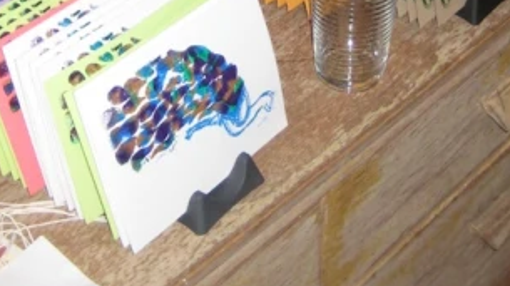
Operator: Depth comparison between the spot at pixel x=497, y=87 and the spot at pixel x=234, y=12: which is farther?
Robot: The spot at pixel x=497, y=87.
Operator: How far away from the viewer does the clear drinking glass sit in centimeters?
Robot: About 120.4 cm.
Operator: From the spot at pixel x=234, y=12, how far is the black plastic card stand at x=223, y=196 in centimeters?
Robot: About 12.6 cm.
